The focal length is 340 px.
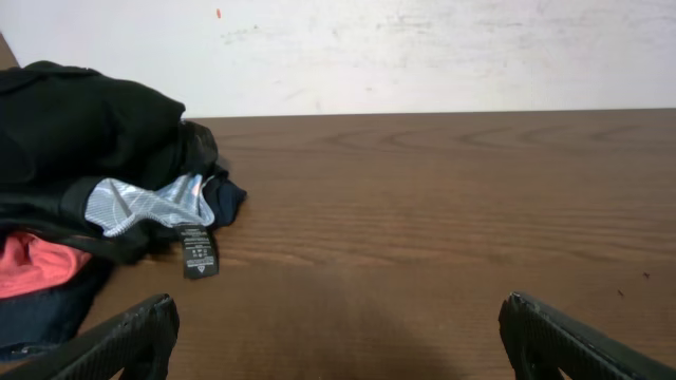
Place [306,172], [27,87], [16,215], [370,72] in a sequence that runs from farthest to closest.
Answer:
[370,72] → [306,172] → [27,87] → [16,215]

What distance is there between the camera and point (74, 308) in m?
0.266

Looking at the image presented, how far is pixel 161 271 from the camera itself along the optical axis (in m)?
0.313

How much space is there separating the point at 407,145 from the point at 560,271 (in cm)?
26.3

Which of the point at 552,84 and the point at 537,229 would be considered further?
the point at 552,84

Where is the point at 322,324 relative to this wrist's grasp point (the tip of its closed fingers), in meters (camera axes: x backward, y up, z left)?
(-0.170, -0.070, 0.013)

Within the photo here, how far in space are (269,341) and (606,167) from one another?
46.1 cm

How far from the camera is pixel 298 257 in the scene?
32.4 cm

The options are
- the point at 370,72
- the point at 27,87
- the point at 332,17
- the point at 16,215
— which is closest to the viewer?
the point at 16,215

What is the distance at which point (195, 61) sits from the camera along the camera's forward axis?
563 millimetres

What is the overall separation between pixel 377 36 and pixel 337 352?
46.3cm

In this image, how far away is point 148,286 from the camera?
298 millimetres

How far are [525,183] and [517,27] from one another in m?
0.270

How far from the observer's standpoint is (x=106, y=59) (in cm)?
56.5

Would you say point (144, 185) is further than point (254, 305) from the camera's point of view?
Yes

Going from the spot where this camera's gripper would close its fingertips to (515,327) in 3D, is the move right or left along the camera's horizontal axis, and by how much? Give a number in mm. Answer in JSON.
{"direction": "right", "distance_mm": 46}

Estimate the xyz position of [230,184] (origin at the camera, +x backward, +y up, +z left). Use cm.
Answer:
(-38.6, 0.7, 12.4)

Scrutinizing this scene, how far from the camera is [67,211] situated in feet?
0.835

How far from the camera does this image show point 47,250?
10.60 inches

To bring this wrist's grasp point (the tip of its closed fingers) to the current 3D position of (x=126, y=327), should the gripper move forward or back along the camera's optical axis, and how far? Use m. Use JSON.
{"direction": "back", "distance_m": 0.021}

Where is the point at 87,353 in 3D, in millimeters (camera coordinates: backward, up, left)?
(-63, -30, 47)

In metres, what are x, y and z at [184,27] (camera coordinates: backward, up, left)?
(-0.535, 0.255, 0.246)

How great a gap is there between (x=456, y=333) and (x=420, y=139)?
32.1cm

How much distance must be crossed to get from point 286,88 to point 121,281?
39.2cm

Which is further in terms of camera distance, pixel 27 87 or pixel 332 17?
pixel 332 17

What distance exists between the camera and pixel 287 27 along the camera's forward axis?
531 mm

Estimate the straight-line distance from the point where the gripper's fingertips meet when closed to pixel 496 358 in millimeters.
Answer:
200
